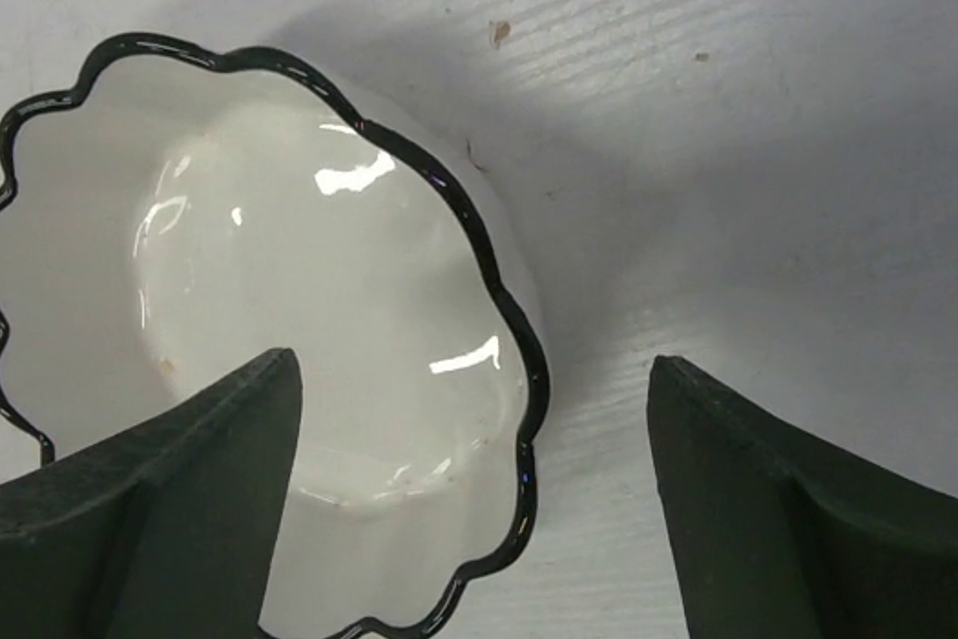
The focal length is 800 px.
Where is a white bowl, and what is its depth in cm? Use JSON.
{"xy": [218, 223], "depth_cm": 20.2}
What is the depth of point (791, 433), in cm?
10.1
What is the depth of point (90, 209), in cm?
19.2
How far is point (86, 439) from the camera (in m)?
0.20
